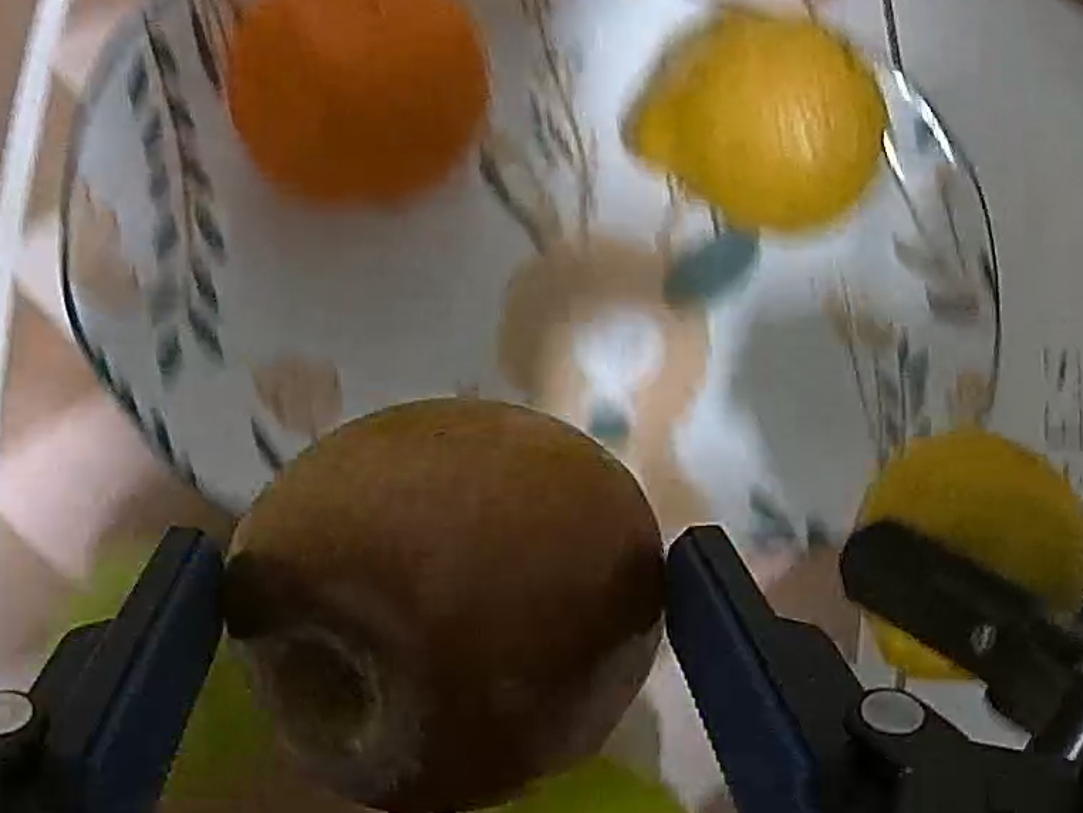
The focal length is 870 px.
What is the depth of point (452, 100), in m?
0.196
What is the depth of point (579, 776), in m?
0.190
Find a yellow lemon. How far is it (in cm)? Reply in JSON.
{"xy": [768, 120], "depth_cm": 19.9}
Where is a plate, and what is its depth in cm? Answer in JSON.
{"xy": [137, 340], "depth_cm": 19.8}
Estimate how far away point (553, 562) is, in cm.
10.7
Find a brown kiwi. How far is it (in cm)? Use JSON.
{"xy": [445, 601], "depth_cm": 10.3}
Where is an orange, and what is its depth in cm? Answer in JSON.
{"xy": [356, 74], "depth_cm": 18.4}
